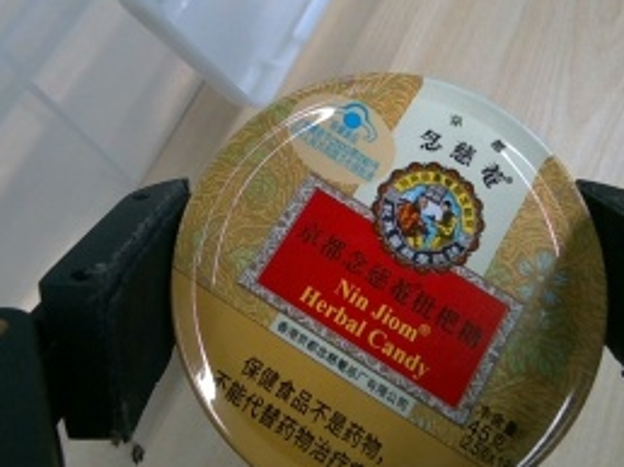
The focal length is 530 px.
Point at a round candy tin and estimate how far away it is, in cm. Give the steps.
Pixel: (388, 269)
Endpoints: (175, 272), (603, 272)
Size in the image = 603 - 175 = 428 px
Real size ≈ 6.5 cm
Depth = focal length * real size / size in the image = 530 * 6.5 / 428 = 8.0 cm
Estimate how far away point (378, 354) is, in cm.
7.7
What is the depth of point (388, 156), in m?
0.081
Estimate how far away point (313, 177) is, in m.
0.081
